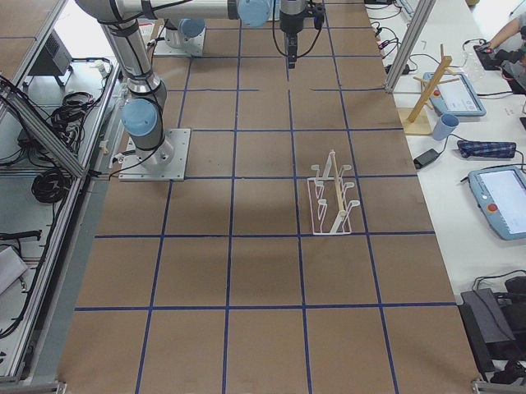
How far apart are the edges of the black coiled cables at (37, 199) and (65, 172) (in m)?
0.230
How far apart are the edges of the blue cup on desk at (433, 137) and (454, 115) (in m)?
0.122
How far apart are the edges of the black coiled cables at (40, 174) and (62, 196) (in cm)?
23.7
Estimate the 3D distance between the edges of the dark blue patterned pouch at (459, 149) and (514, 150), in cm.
23.2
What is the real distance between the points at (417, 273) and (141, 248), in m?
0.931
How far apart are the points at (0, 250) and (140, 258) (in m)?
1.263
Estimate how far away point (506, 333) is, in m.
0.883
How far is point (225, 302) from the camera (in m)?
0.953
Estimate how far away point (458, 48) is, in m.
1.692
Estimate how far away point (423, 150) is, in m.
1.335
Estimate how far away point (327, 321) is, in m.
0.923
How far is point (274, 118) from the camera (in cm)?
133.1
